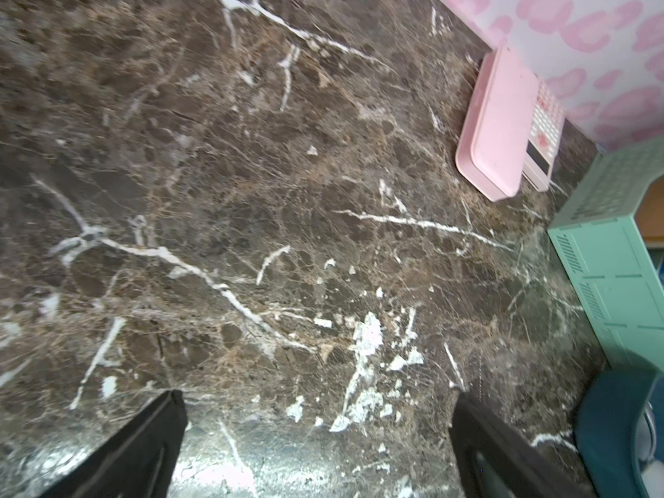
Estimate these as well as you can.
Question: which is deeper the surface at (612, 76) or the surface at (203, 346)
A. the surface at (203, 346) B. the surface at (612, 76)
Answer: B

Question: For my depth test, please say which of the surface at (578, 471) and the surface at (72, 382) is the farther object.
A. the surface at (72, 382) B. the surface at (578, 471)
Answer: B

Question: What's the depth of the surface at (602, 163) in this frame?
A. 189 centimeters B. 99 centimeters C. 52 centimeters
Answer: C

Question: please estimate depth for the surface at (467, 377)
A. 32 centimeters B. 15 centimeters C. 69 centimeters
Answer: A

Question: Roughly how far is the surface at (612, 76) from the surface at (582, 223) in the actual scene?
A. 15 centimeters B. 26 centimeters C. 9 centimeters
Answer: B

